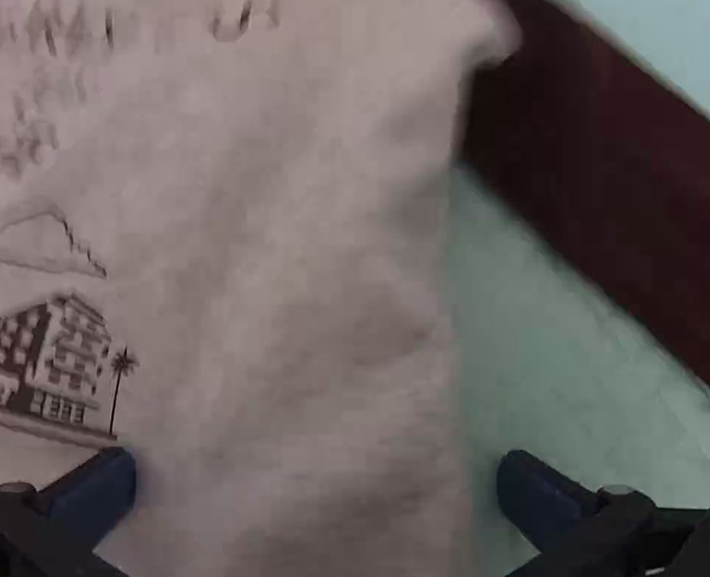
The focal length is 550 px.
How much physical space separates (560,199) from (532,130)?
2.6cm

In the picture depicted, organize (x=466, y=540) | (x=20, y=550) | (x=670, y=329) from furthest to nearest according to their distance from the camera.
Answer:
(x=670, y=329), (x=466, y=540), (x=20, y=550)

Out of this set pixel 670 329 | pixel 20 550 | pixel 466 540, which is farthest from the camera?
pixel 670 329

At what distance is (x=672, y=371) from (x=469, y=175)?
90 millimetres

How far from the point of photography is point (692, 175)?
167 mm

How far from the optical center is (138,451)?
0.401ft

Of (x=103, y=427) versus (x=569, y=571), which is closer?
(x=569, y=571)

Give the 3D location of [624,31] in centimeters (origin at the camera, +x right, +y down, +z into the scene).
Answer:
(15.4, -14.6, 26.4)

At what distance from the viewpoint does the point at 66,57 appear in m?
0.190

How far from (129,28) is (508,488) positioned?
21.6 cm

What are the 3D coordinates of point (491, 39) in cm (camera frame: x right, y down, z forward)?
(4.0, -7.2, 14.5)

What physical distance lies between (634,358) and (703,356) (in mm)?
26

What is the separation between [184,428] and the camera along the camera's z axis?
12.4 cm

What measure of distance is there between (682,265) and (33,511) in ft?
0.595

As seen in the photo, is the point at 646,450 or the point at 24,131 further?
the point at 24,131

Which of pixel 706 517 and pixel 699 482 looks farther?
pixel 699 482

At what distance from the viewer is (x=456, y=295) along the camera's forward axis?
15.4 cm

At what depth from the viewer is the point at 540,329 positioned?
149 mm

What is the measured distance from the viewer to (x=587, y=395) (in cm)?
13.9

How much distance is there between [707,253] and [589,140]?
5.4 centimetres

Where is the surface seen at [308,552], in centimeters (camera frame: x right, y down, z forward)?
(-1.0, 5.8, 11.3)

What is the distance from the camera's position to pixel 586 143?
171 mm

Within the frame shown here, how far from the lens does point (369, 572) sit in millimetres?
113
